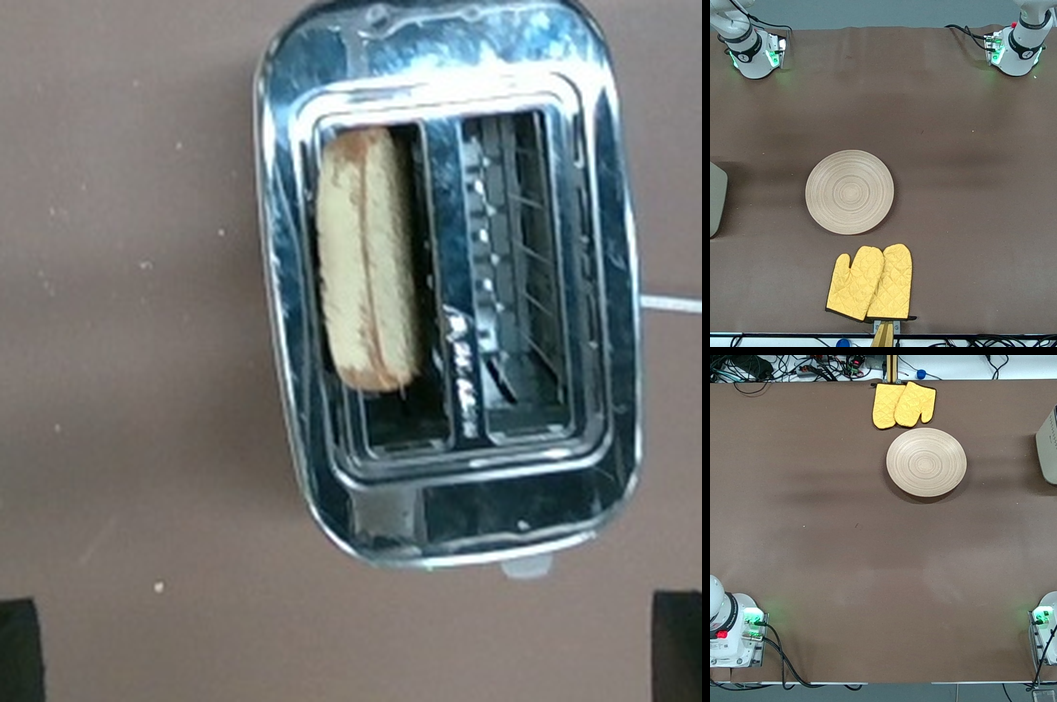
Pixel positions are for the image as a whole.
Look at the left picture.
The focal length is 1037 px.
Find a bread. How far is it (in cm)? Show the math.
Pixel: (366, 262)
Edge pixels: (355, 128), (376, 394)
Size in the image = sqrt((376 - 355)^2 + (394 - 128)^2) = 267 px
Physical size: about 10.7 cm
Depth = focal length * physical size / size in the image = 1037 * 10.7 / 267 = 41.6 cm
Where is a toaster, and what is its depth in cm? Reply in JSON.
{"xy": [449, 23], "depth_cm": 41.8}
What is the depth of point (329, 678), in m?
0.633
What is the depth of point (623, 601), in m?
0.640
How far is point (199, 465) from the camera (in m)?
0.614
